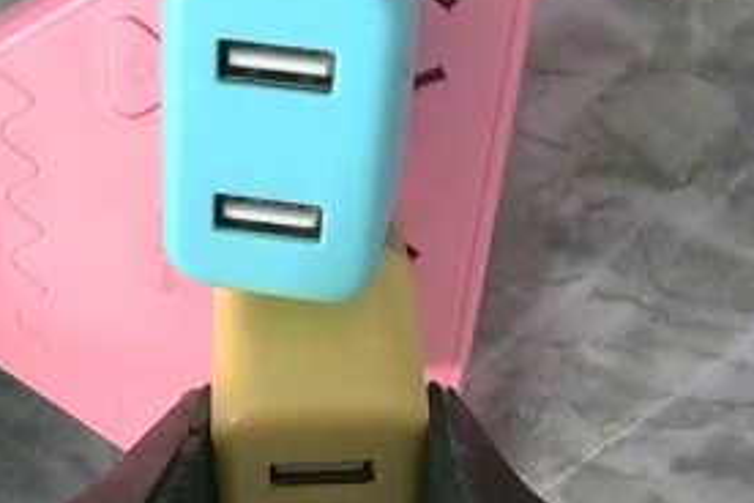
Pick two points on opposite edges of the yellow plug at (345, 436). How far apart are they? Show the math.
Real size: about 2.4 cm
Opposite edges: (213, 449), (425, 429)
Size in pixels = sqrt((425 - 213)^2 + (449 - 429)^2) = 213 px
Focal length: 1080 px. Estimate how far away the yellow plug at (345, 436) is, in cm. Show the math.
Depth = focal length * real size / size in pixels = 1080 * 2.4 / 213 = 12.2 cm
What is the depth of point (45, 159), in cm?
17.2
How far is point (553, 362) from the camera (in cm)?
21.2
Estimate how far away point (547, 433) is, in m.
0.22
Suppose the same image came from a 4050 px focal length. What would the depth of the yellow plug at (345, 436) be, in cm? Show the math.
Depth = focal length * real size / size in pixels = 4050 * 2.4 / 213 = 45.6 cm
